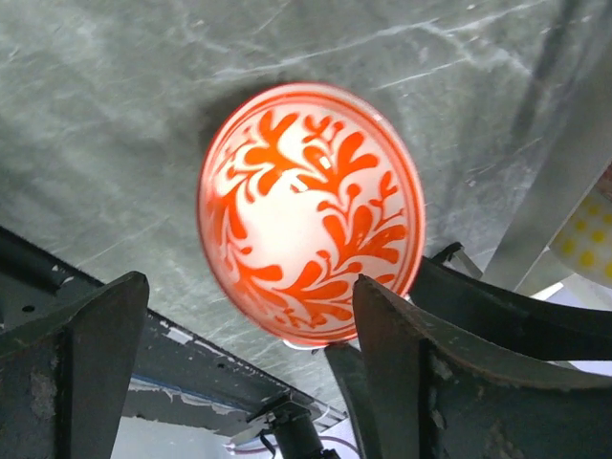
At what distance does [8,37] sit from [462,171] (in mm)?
294

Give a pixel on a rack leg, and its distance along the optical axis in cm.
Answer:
(588,143), 23.2 cm

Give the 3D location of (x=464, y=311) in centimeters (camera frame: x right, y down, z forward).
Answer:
(8.2, 4.3, 22.5)

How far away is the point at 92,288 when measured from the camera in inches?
9.12

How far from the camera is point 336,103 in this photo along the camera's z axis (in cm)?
17.4

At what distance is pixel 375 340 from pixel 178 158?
128mm

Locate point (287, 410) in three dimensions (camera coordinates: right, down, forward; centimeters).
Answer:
(-2.8, 26.3, 59.7)

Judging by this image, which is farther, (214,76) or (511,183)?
(511,183)

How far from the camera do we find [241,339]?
0.38m

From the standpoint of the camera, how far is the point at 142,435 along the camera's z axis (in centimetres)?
44.0

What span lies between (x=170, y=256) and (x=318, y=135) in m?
0.12

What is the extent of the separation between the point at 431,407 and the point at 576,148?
21.5cm

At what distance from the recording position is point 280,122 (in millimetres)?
173

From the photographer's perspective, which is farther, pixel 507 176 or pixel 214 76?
pixel 507 176

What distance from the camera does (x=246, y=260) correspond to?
6.86 inches

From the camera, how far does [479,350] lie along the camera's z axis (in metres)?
0.08

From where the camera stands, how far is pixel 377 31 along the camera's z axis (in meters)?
0.19

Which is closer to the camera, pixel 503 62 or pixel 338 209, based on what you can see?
pixel 338 209
